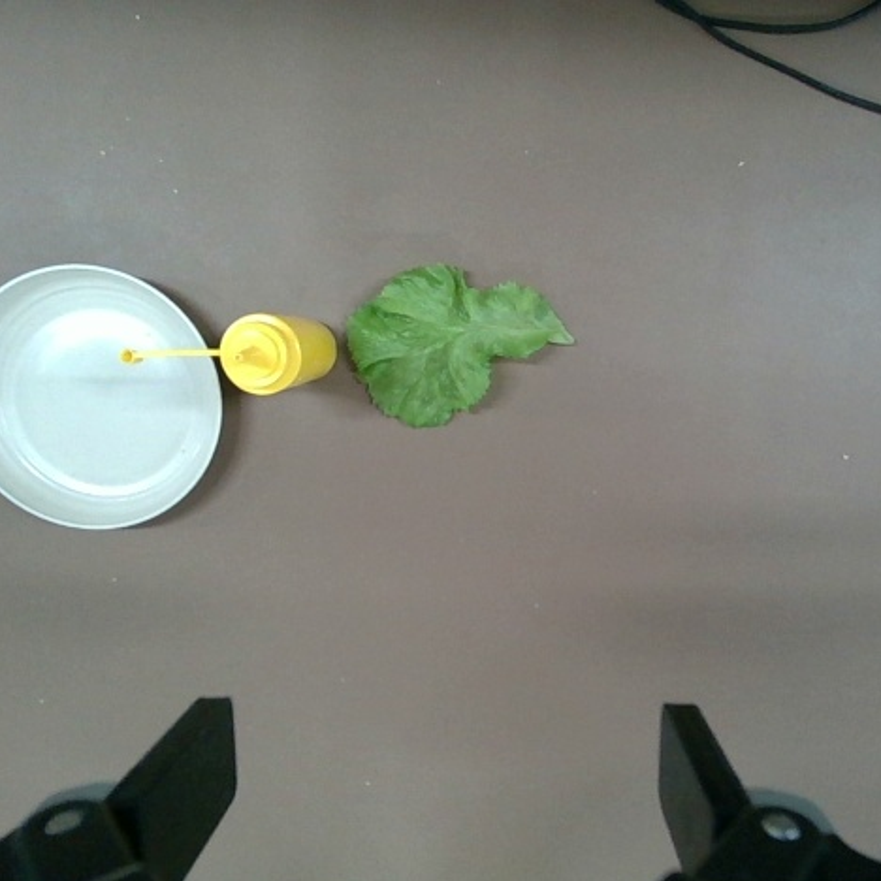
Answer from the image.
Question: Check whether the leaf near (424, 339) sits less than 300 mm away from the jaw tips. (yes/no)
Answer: No.

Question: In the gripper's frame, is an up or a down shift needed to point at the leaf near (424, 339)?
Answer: Up.

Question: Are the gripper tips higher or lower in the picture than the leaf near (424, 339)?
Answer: Lower.

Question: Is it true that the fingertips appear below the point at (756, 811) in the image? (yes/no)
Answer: No.

